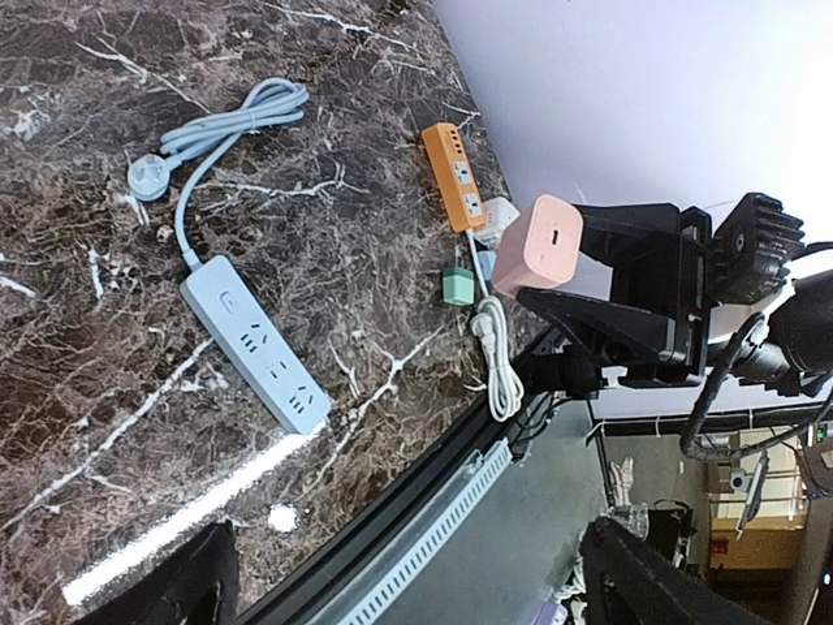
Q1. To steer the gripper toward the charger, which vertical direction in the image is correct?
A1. Up.

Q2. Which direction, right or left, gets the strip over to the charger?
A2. Right.

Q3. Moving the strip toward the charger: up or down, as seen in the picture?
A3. Up.

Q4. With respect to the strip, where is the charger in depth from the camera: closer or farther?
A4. Closer.

